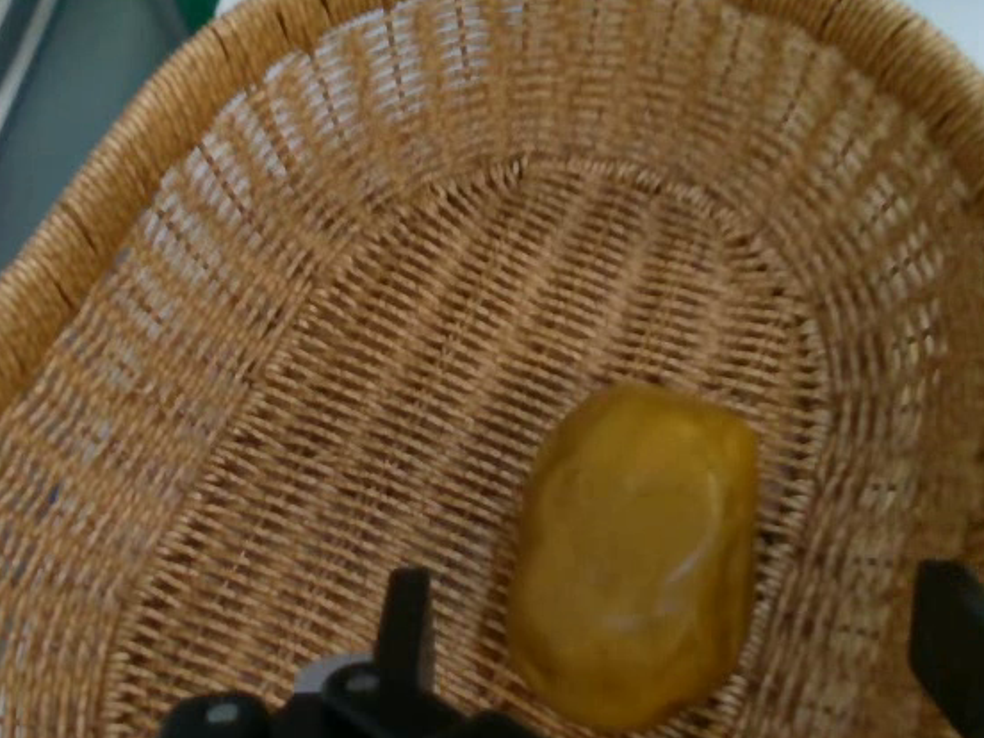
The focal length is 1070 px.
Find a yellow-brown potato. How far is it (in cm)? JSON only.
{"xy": [633, 582], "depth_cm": 25.1}
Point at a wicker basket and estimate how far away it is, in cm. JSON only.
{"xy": [396, 216], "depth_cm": 36.8}
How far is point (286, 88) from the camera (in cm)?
34.6
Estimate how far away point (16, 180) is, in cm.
57.9
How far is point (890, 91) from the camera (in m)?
0.312
